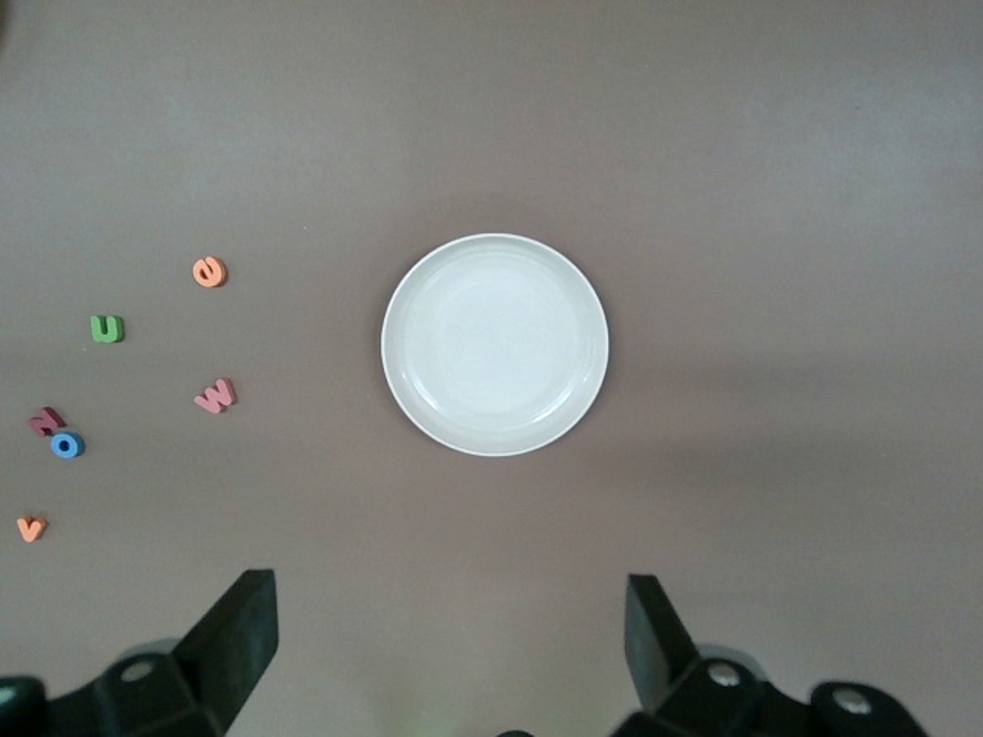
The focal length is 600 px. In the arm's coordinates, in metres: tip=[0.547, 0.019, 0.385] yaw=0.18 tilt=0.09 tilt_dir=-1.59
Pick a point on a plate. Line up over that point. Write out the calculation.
Plate: at (493, 326)
Where the gripper would land: (486, 350)
Error right in the image ≈ 0.007 m
Error up in the image ≈ 0.023 m
Image right, in the arm's axes = (cos(yaw), sin(yaw)) = (cos(0.18), sin(0.18)) = (0.984, 0.179)
Image up, in the arm's axes = (-sin(yaw), cos(yaw)) = (-0.179, 0.984)
Move = error right × image right + error up × image up = 0.007 × (0.984, 0.179) + 0.023 × (-0.179, 0.984) = (0.003, 0.024) m
New position = tip + move = (0.547, 0.019) + (0.003, 0.024) = (0.550, 0.043) m
Length of the move = √(0.003² + 0.024²) = 0.024 m
Lined up already (within 0.02 m)? 0.024 ≥ 0.02, so no
